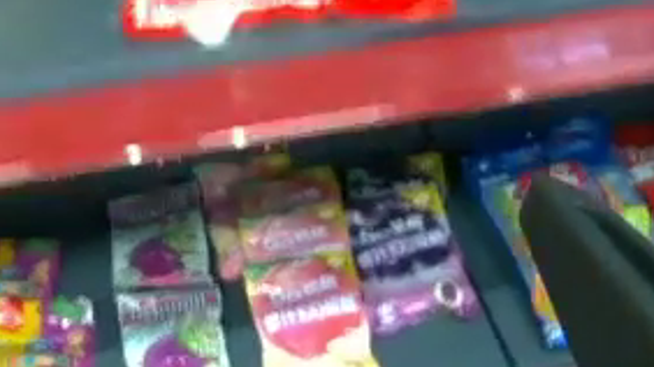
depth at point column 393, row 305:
78.3cm.
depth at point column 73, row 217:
84.5cm.
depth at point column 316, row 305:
76.6cm.
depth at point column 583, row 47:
44.3cm.
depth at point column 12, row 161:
38.1cm.
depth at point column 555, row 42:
43.7cm.
